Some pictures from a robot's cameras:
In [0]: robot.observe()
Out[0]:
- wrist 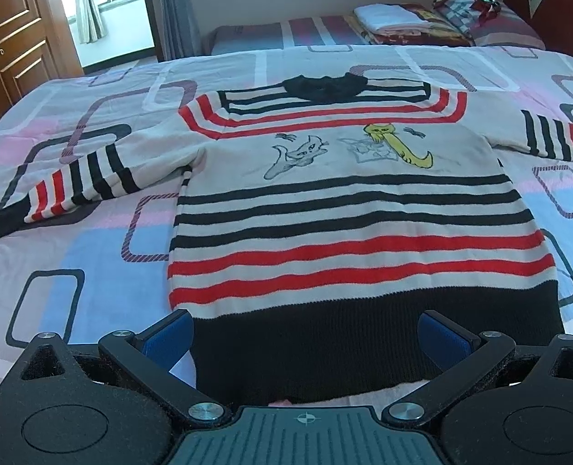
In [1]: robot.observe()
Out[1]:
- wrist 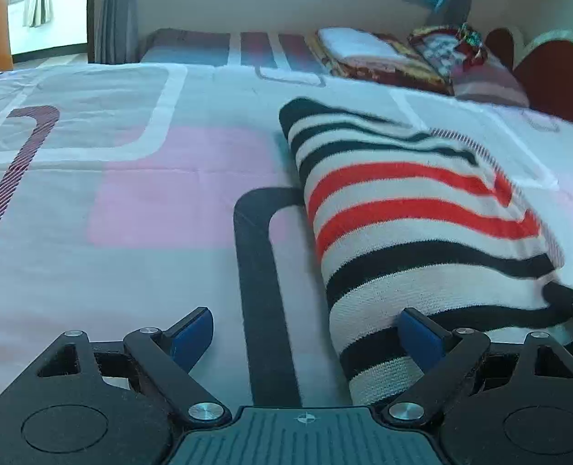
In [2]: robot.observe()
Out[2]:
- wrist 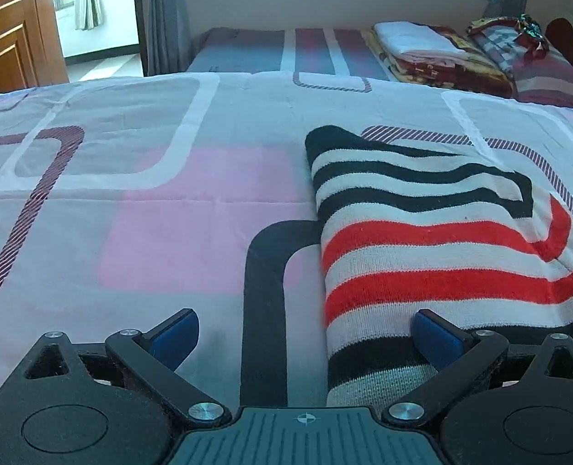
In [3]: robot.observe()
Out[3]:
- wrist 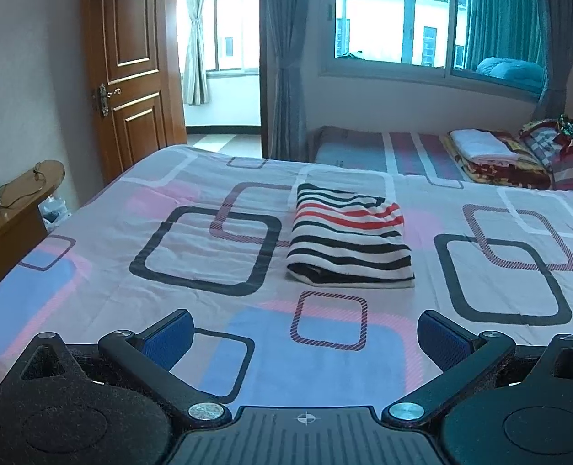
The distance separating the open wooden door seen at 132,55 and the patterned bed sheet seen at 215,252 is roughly 1870 millimetres.
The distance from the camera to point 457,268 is 585 millimetres.
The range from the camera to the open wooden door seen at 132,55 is 1817 millimetres.
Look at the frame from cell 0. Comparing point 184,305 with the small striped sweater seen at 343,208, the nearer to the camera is point 184,305.
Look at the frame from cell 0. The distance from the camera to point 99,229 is 386 millimetres.
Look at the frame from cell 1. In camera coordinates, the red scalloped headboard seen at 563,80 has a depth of 1156 millimetres.
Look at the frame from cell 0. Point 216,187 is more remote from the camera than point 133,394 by 348 millimetres.
